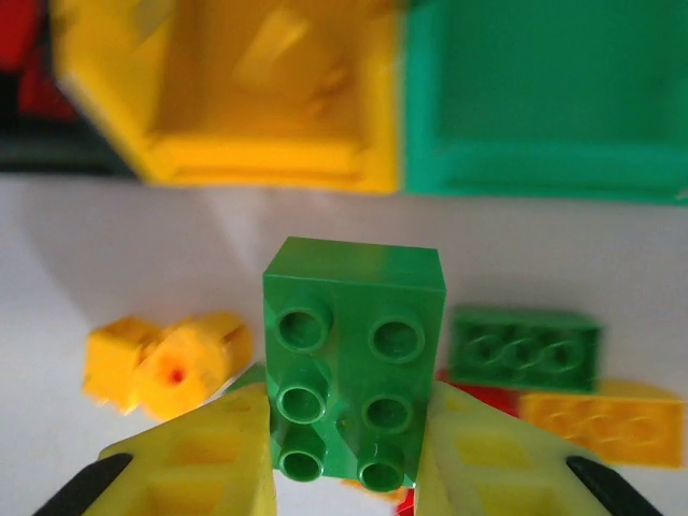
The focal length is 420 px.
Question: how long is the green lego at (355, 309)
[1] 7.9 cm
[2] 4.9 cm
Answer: 2

